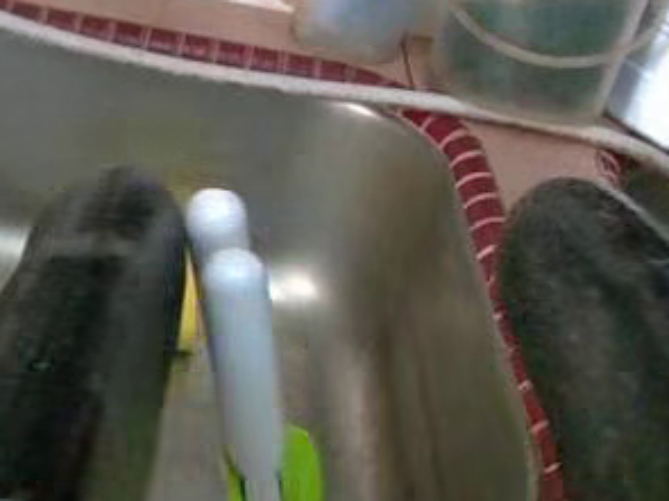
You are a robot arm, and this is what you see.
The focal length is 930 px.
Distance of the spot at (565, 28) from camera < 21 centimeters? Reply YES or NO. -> NO.
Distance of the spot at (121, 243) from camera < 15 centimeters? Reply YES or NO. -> YES.
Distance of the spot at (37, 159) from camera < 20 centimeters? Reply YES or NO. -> NO.
